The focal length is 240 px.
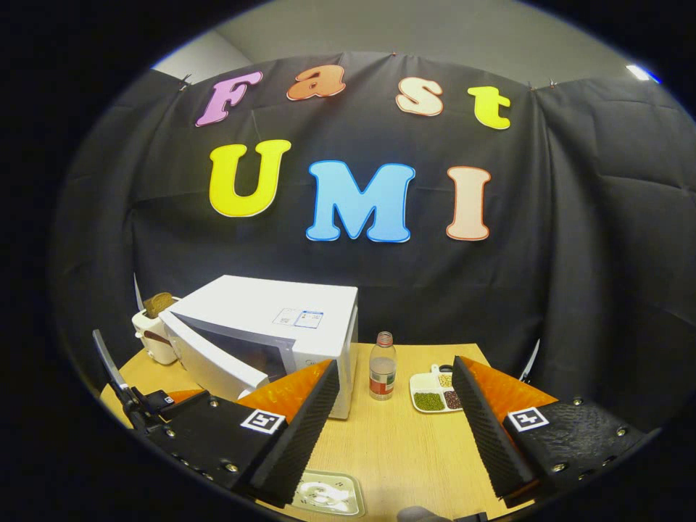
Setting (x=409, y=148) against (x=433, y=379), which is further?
(x=409, y=148)

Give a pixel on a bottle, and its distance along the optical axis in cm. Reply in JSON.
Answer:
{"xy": [383, 365], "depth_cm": 42.6}

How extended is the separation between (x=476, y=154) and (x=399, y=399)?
3.024 feet

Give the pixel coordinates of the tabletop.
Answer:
(399, 449)

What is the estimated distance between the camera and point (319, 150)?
0.706 meters

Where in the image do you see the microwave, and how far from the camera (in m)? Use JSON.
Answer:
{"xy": [270, 330], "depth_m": 0.372}

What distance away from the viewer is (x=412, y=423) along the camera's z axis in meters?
0.374

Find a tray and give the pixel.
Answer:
(327, 494)

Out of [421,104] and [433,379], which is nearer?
[433,379]

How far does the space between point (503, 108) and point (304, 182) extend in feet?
2.971

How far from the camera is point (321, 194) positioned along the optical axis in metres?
0.734

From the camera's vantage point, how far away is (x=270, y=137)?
69.9 cm

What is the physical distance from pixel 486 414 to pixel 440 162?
82.0 cm

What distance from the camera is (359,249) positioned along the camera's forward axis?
0.760 metres

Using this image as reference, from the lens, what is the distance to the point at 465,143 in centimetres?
66.8

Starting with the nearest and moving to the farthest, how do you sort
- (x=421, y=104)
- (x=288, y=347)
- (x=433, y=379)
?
(x=288, y=347) < (x=433, y=379) < (x=421, y=104)

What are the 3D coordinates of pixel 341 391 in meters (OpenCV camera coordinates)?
(-0.025, 0.267, 0.361)

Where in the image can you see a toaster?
(152, 346)

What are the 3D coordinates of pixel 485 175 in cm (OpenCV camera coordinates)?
(47.9, -36.3, 67.9)

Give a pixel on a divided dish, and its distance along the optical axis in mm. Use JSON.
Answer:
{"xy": [434, 391], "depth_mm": 455}

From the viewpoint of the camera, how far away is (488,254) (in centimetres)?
72.4

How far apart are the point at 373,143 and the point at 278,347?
0.727 metres

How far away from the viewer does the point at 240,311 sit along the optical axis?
17.11 inches
